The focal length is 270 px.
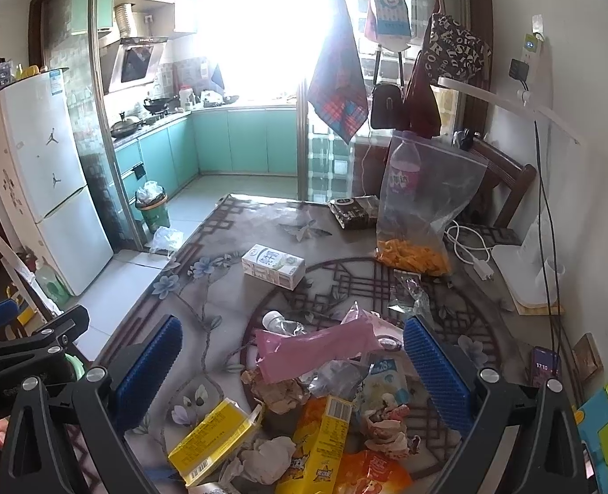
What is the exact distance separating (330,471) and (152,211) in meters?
2.079

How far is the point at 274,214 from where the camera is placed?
707mm

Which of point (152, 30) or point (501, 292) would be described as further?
point (152, 30)

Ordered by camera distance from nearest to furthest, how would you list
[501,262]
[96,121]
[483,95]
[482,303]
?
[483,95]
[482,303]
[501,262]
[96,121]

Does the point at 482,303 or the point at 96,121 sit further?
the point at 96,121

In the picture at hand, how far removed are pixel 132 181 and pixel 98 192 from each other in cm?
34.4

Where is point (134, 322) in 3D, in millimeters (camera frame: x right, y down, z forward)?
(-306, 140, 413)

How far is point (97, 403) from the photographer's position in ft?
0.167

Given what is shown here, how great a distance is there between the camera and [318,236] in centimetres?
62.9

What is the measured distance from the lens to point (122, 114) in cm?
162.0

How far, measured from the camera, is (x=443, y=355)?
0.088m

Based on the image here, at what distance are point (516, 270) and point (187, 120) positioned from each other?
2.900 meters

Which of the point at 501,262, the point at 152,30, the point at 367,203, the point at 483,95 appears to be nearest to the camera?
the point at 483,95

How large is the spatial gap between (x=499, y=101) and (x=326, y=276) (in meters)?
0.427

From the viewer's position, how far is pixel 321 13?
77.0 centimetres

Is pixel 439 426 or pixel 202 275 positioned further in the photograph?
pixel 202 275

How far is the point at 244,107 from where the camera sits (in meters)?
2.394

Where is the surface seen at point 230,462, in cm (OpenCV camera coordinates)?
(-7.8, 23.6, 21.9)

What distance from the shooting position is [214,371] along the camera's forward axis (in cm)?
35.5

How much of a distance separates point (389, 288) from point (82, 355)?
942 mm

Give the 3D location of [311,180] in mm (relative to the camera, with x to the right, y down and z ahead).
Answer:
(37, -317, 1271)

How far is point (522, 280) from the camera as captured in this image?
0.468 metres

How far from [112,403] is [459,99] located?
1.262 meters
